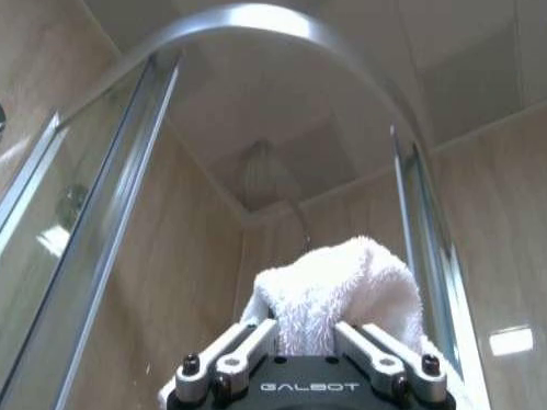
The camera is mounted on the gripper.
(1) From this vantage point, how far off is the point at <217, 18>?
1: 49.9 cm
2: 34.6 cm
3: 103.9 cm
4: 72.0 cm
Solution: 4
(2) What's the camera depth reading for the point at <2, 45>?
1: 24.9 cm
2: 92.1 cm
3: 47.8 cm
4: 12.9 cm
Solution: 2
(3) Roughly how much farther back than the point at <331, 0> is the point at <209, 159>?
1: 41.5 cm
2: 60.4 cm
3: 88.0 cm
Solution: 1
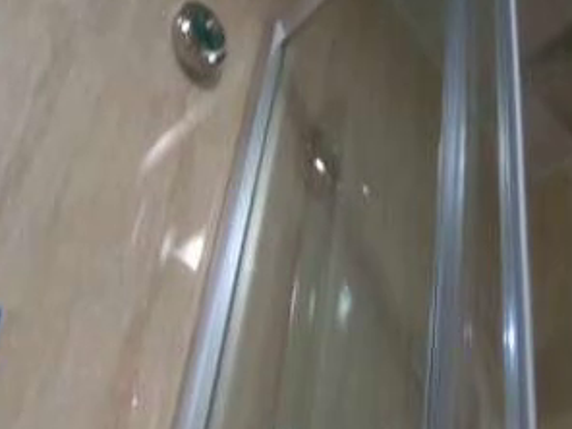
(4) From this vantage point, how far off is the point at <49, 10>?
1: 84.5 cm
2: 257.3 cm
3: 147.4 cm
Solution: 1
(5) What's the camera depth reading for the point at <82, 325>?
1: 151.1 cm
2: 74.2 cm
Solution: 2
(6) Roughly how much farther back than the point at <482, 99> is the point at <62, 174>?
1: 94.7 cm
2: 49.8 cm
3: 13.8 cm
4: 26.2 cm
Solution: 3
